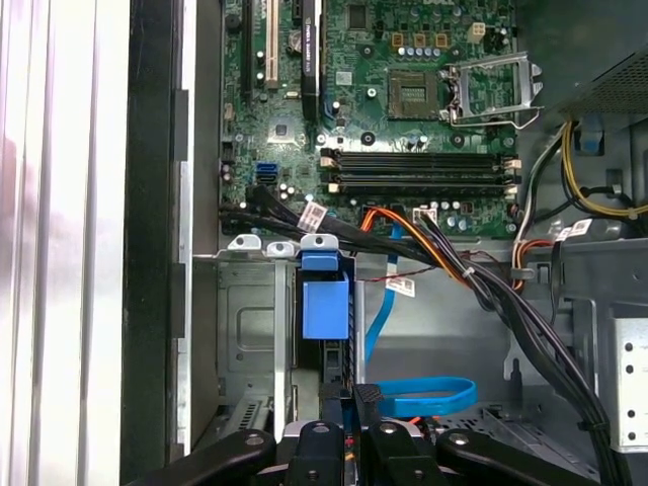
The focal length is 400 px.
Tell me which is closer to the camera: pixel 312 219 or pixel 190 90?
pixel 190 90

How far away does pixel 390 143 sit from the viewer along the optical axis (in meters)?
0.338

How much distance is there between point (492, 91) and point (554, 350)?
0.220m

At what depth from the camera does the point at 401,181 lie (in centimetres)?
32.3

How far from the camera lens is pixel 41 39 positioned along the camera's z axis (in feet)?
1.162

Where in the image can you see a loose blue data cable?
(420, 393)

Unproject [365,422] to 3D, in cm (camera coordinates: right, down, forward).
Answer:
(1.3, 5.3, 12.1)

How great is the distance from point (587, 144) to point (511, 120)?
0.079 m

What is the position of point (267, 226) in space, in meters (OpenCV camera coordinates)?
(-0.038, -0.016, 0.280)

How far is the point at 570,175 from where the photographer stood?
1.025 feet

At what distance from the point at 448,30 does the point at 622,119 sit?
0.532ft

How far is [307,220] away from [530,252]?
179 millimetres

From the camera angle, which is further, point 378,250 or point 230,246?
point 378,250

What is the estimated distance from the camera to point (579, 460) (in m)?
0.260

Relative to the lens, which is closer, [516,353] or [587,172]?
[516,353]

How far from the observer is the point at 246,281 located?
1.118 feet

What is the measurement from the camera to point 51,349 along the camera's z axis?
1.116 feet

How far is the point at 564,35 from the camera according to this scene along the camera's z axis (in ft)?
0.948
